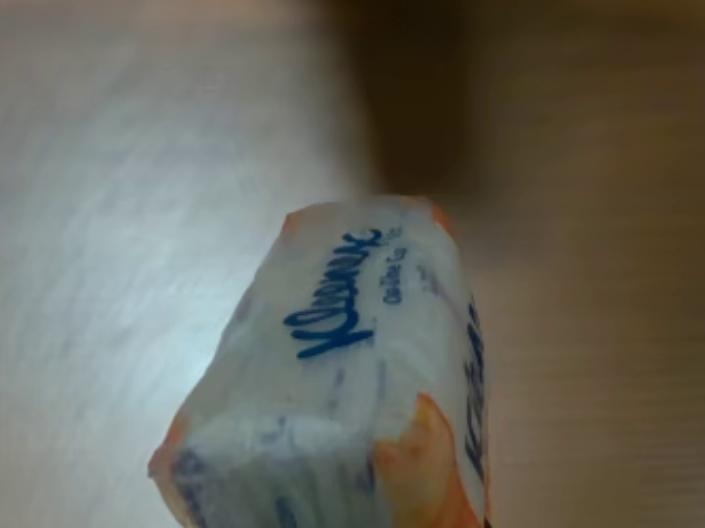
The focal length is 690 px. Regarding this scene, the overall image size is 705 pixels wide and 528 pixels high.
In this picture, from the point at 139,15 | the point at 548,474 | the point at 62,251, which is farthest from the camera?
the point at 548,474

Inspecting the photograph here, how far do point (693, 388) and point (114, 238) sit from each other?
154mm

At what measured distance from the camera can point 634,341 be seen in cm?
17.4

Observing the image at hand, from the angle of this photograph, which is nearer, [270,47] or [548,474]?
[270,47]

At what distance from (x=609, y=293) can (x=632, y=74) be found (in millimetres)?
53

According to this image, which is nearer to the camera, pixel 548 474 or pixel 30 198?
pixel 30 198

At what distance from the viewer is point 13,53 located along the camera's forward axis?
13.0cm

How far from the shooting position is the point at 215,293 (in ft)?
0.517

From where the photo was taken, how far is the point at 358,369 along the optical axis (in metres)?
0.064

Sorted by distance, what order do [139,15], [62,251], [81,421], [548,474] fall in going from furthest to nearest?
[548,474]
[81,421]
[62,251]
[139,15]

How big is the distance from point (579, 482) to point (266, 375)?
16.2 centimetres

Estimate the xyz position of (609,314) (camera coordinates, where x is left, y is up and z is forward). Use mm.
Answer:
(-64, -13, 169)

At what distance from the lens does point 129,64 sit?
5.22 inches

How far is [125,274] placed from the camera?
0.153 m

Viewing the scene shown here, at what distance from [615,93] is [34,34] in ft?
0.376

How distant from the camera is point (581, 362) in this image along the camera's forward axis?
17.6 centimetres

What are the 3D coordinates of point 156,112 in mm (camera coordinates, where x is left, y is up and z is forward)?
(39, 30, 137)

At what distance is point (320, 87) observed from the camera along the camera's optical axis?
0.138 metres

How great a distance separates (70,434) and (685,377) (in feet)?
0.534

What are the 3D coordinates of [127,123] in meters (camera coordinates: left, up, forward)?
(0.045, 0.028, 0.138)

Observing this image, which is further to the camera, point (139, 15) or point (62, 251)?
point (62, 251)

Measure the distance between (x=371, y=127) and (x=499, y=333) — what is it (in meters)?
0.062

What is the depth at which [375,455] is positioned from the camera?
0.187 ft
